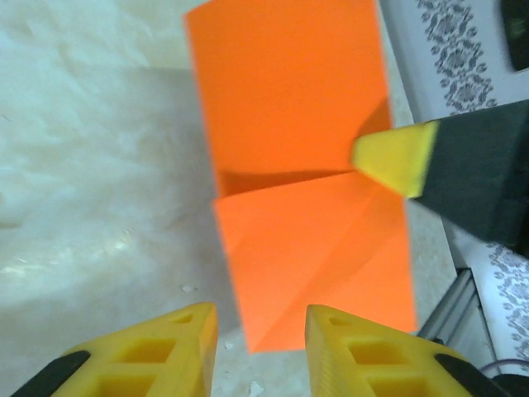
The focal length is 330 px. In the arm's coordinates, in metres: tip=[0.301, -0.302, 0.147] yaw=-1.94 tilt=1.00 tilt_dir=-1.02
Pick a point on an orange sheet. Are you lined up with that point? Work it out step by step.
Orange sheet: pixel (291, 78)
Where the gripper would land, going straight down: (104, 305)
Error right in the image ≈ 0.038 m
Error up in the image ≈ 0.112 m
Image right, in the arm's axes = (cos(yaw), sin(yaw)) = (cos(-1.94), sin(-1.94)) = (-0.361, -0.933)
Image up, in the arm's axes = (-sin(yaw), cos(yaw)) = (0.933, -0.361)
Move = error right * image right + error up * image up = 0.038 * (-0.361, -0.933) + 0.112 * (0.933, -0.361) = (0.091, -0.076) m
New position = tip + move = (0.301, -0.302) + (0.091, -0.076) = (0.392, -0.378) m
Distance to move = sqrt(0.091^2 + (-0.076)^2) = 0.119 m
Lined up (within 0.02 m)? 0.119 >= 0.02, so no
